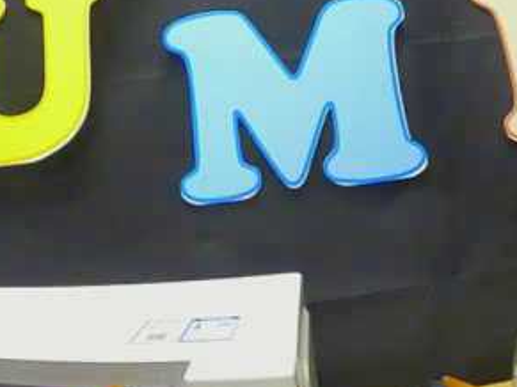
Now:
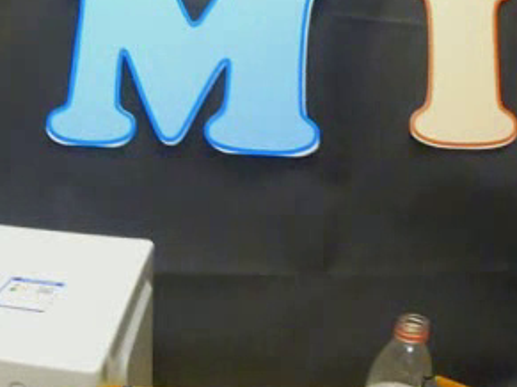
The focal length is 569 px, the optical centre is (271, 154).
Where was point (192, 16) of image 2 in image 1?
[290, 70]
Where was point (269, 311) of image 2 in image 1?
[417, 321]
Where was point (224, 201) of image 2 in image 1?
[354, 228]
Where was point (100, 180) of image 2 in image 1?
[239, 230]
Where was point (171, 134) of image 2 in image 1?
[294, 177]
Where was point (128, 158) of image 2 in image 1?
[261, 207]
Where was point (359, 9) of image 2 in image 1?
[436, 33]
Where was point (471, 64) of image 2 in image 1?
out of view
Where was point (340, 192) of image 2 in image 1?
[456, 201]
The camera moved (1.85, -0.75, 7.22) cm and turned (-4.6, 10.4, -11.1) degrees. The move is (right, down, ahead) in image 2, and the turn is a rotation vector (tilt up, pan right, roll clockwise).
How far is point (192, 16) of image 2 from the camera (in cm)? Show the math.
In image 1: (290, 70)
Lens distortion: too large to triangulate
Depth ≈ 68.9 cm
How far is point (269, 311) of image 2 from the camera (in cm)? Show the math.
In image 1: (417, 321)
Lens distortion: too large to triangulate
Depth ≈ 71.0 cm
